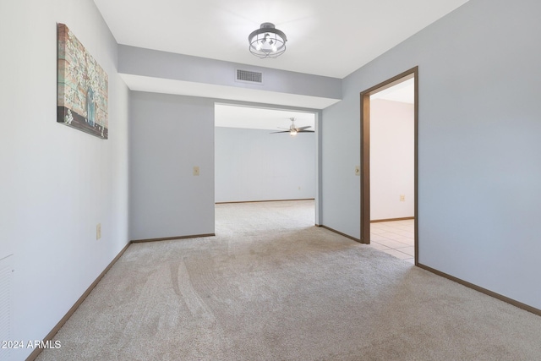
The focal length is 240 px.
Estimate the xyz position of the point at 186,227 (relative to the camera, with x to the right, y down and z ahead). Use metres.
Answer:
(-1.31, 0.74, 3.68)

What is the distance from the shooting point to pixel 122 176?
301cm

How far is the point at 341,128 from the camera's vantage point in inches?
154

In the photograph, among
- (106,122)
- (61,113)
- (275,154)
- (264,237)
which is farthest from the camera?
(275,154)

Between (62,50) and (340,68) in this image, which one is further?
(340,68)

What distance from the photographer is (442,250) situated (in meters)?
2.33

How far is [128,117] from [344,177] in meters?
3.33

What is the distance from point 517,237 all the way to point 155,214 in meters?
4.00

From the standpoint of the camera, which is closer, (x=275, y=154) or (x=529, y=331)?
(x=529, y=331)

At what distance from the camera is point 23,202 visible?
3.82 feet

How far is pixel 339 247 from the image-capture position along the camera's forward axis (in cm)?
327

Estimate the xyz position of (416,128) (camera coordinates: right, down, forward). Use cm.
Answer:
(161, -58, 261)

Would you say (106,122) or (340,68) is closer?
(106,122)

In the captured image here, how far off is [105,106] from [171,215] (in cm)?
183

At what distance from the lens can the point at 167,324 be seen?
1.57 meters

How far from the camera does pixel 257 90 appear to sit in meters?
3.41

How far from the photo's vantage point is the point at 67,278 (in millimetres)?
1604

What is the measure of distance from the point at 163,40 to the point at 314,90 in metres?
2.14

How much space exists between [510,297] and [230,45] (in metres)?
3.56

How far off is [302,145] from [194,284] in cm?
732

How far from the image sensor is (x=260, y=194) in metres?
8.34

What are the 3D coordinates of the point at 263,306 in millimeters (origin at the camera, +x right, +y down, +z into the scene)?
(-54, 953, 1786)

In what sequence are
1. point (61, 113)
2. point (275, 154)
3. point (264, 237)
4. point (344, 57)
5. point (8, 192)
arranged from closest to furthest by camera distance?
point (8, 192), point (61, 113), point (344, 57), point (264, 237), point (275, 154)
